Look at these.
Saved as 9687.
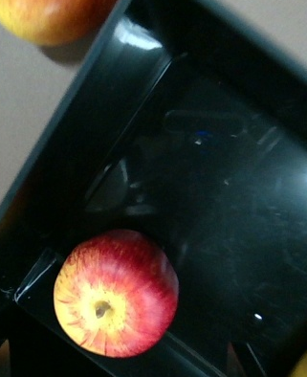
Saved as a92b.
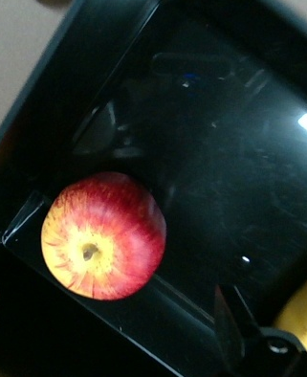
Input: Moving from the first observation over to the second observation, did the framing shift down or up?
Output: down
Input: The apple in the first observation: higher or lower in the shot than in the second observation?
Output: lower
